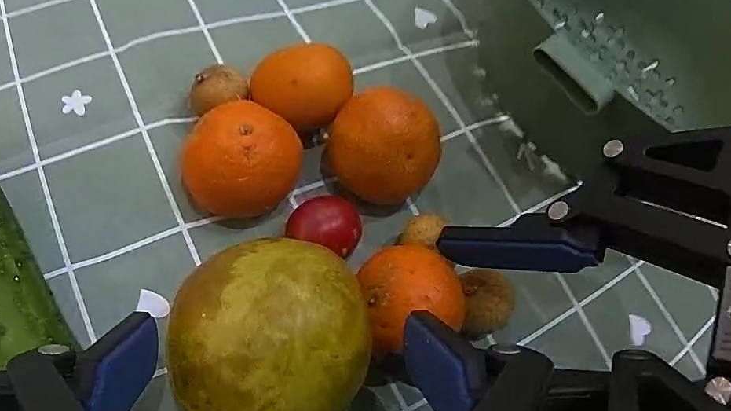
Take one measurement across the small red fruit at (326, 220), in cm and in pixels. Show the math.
True size ≈ 2.8 cm
Edges: (294, 209), (362, 234)
Size in pixels = √((362 − 294)² + (234 − 209)²) = 72 px
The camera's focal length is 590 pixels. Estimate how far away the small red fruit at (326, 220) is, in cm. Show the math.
Depth = focal length × true size ÷ size in pixels = 590 × 2.8 ÷ 72 = 22.9 cm
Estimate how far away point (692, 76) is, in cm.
30.1
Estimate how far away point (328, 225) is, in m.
0.215
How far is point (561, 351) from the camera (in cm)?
22.1
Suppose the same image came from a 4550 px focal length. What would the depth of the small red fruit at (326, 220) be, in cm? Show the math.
Depth = focal length × true size ÷ size in pixels = 4550 × 2.8 ÷ 72 = 176.9 cm
